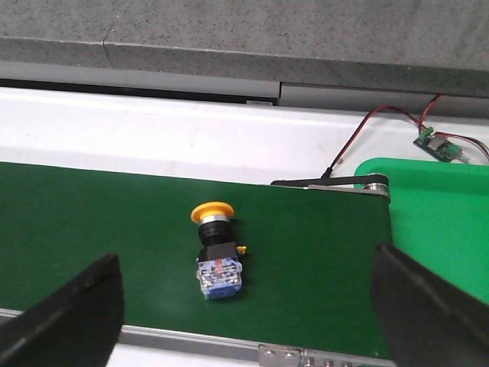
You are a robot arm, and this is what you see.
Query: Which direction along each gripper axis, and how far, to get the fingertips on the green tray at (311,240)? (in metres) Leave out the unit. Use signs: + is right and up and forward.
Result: +0.058, -0.104, +0.200
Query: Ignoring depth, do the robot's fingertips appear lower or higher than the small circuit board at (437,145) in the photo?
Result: lower
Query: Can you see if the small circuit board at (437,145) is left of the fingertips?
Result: no
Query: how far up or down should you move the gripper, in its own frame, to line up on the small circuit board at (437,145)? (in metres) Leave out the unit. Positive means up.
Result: -0.062
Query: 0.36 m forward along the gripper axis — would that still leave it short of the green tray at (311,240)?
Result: no
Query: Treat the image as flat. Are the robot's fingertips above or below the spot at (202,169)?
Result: below
